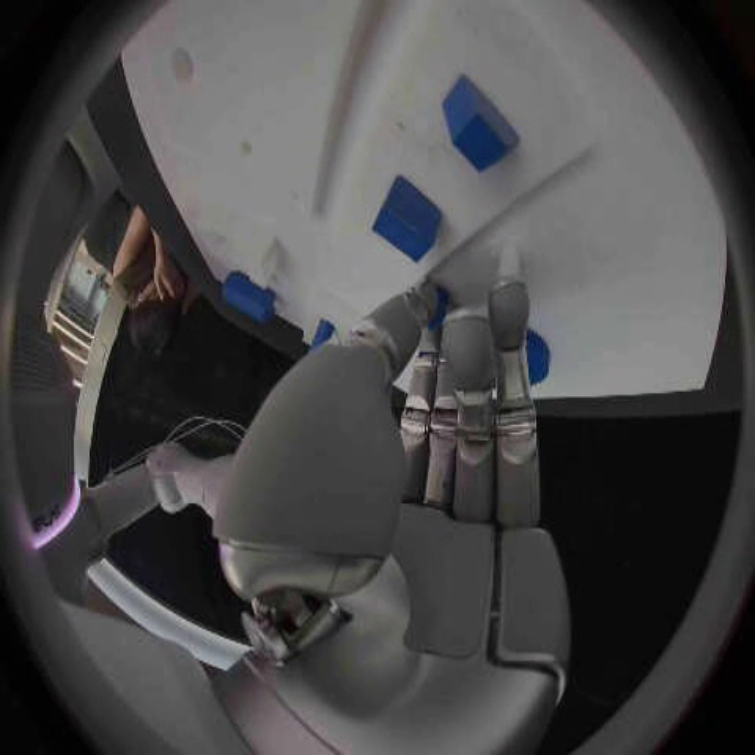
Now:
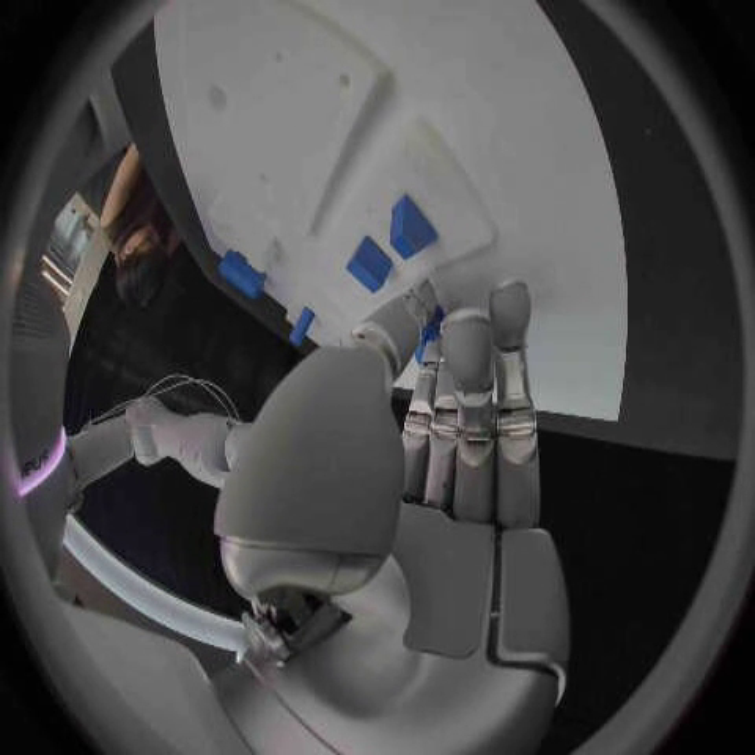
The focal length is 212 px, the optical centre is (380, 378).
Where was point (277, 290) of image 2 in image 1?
[289, 309]
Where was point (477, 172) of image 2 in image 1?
[553, 49]
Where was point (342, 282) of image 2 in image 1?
[364, 271]
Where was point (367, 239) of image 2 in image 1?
[399, 180]
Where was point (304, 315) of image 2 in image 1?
[321, 329]
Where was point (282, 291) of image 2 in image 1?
[294, 309]
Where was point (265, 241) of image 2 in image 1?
[264, 245]
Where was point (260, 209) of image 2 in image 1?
[251, 200]
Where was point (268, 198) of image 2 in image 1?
[257, 177]
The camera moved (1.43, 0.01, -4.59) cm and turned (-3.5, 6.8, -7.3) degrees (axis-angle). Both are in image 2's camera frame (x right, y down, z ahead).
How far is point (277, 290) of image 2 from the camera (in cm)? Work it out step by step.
In image 1: (289, 309)
Lens distortion: too large to triangulate
Estimated depth: about 26.9 cm
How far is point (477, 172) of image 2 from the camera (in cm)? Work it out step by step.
In image 1: (553, 49)
Lens distortion: too large to triangulate
Estimated depth: about 6.4 cm
